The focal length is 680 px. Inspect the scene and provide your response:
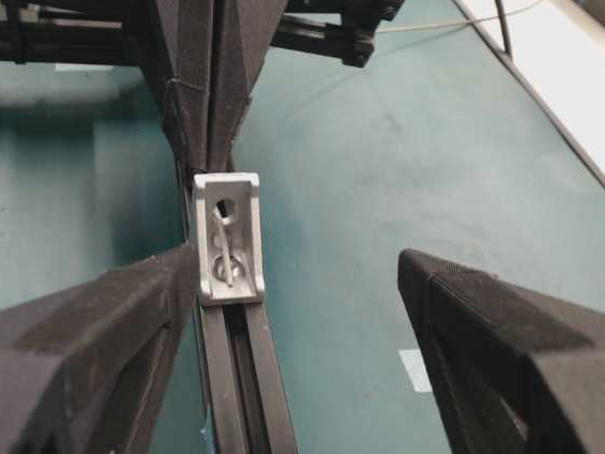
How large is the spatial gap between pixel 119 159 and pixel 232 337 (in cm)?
13.2

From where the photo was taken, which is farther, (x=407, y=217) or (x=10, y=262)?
(x=407, y=217)

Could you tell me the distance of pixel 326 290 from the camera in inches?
10.04

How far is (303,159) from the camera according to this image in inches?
12.38

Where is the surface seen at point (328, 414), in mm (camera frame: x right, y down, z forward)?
(8, 60, 215)

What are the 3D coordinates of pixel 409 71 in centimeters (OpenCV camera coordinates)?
(6.1, -8.9, 39.3)

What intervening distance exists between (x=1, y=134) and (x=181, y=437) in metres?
0.167

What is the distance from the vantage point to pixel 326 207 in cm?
29.1

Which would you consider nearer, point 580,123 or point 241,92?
point 241,92

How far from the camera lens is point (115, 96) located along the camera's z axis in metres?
0.326

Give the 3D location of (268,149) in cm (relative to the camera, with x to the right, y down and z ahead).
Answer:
(-1.6, -3.6, 31.6)

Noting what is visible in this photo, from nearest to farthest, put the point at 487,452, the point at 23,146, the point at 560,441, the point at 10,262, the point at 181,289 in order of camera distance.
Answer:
1. the point at 560,441
2. the point at 487,452
3. the point at 181,289
4. the point at 10,262
5. the point at 23,146

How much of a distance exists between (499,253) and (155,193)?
0.145 meters

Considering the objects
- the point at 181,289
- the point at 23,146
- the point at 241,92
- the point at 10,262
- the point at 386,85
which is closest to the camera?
the point at 181,289

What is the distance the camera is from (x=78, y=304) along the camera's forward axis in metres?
0.113

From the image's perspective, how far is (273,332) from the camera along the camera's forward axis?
0.237 m

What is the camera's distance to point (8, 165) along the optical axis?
277 mm

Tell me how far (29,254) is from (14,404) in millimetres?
171

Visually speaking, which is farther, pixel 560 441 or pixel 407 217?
pixel 407 217

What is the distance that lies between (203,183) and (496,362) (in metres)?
0.110

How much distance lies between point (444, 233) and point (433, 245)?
1.0cm

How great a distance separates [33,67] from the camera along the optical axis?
0.333m

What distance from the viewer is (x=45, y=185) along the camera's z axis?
0.891ft
